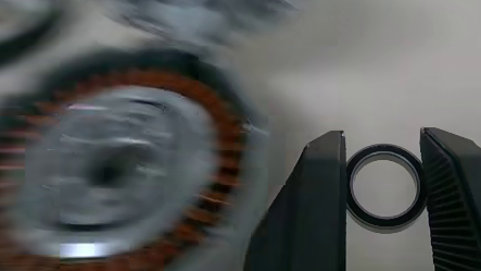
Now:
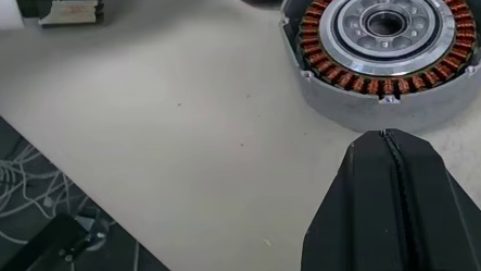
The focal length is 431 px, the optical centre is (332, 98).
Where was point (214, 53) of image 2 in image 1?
out of view
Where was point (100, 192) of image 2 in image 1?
out of view
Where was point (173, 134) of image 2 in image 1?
out of view
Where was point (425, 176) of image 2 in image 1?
on the gripper
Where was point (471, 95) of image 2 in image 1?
hidden
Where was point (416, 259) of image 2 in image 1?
on the gripper
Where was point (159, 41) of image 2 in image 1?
out of view
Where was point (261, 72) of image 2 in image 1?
out of view
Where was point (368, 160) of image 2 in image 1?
on the gripper
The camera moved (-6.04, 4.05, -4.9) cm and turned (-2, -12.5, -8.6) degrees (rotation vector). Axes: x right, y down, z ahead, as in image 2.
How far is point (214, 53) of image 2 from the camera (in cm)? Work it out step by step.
Match in image 1: out of view, so can't triangulate
Estimated depth ≈ 22.3 cm
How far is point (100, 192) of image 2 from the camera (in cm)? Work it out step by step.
Match in image 1: out of view, so can't triangulate
Estimated depth ≈ 18.5 cm
